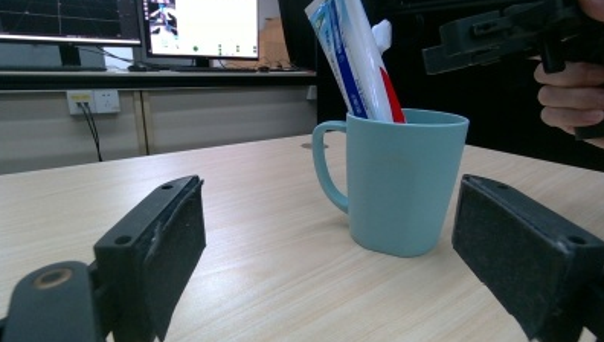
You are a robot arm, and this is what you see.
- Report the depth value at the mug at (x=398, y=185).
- 0.23 m
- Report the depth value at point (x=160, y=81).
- 1.09 m
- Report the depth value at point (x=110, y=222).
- 0.29 m
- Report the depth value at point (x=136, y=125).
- 1.39 m
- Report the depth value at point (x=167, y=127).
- 1.48 m
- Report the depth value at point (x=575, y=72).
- 0.25 m
